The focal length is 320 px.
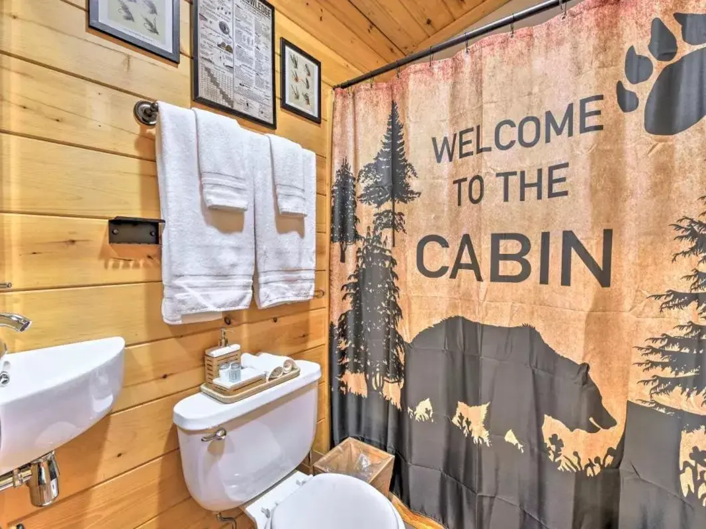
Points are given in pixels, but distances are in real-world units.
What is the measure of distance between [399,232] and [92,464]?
1196 millimetres

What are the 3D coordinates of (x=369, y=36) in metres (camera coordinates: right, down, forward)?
(0.09, -1.14, 1.60)

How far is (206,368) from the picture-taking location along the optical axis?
42.6 inches

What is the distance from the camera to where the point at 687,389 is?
803 millimetres

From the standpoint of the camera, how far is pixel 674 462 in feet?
2.71

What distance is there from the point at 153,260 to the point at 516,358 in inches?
47.0

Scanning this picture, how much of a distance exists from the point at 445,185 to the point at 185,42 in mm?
975

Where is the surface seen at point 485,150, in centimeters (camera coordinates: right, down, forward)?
(46, -40, 109)

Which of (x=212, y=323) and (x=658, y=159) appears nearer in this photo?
(x=658, y=159)

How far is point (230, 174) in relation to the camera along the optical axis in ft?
3.34

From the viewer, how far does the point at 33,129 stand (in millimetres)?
773

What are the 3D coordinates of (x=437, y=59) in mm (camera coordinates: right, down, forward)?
(434, -1041, 1601)

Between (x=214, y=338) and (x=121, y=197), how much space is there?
515 mm

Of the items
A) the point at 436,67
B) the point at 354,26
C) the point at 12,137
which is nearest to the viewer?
the point at 12,137

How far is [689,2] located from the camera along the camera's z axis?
78cm

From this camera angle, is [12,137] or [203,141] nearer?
[12,137]

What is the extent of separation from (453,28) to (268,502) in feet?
7.35

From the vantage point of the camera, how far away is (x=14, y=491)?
77 cm

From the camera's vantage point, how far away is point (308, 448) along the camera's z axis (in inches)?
46.8

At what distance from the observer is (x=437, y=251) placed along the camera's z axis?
1224mm

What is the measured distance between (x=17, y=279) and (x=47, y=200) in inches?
7.6

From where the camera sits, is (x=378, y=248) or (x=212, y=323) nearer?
(x=212, y=323)

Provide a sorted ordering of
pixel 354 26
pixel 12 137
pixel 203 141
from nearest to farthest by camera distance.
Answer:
pixel 12 137 < pixel 203 141 < pixel 354 26
